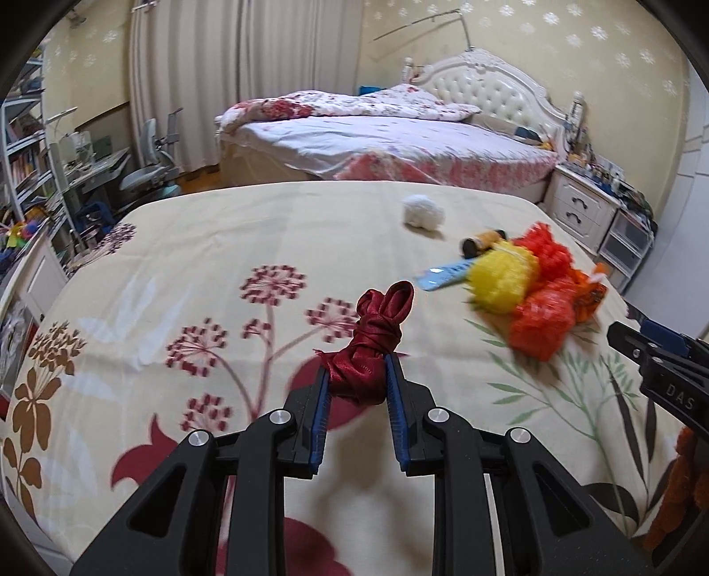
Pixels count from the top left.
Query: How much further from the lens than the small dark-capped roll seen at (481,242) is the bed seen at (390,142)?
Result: 0.406 metres.
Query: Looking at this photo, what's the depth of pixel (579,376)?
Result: 0.166 metres.
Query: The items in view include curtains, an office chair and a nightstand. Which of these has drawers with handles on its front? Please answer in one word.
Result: Nightstand
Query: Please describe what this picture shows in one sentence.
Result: A gripper holds a dark red, shiny piece of cloth above a flower-patterned surface on which several small colourful objects lie, with a bed in the background.
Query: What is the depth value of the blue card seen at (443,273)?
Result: 0.244 metres.
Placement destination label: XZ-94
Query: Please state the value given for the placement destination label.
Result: XZ-94
